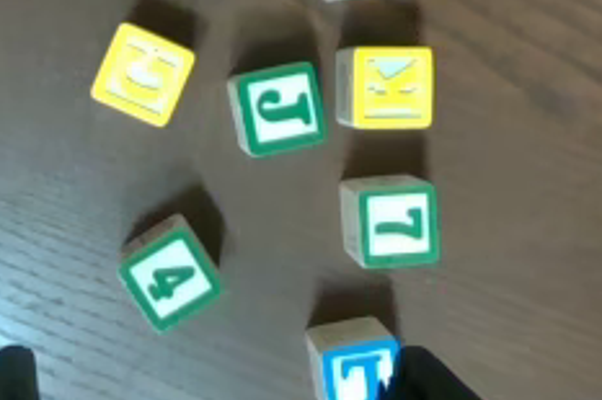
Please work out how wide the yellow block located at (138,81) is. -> about 3.0 cm
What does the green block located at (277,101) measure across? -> about 3.3 cm
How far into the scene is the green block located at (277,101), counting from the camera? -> about 31.0 cm
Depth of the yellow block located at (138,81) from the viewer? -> about 30.6 cm
